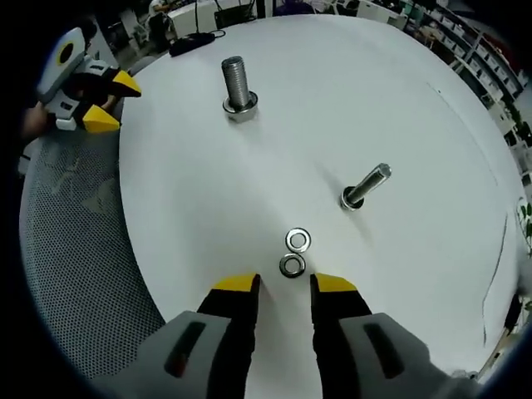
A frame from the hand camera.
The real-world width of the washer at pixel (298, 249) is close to 2.0 cm.
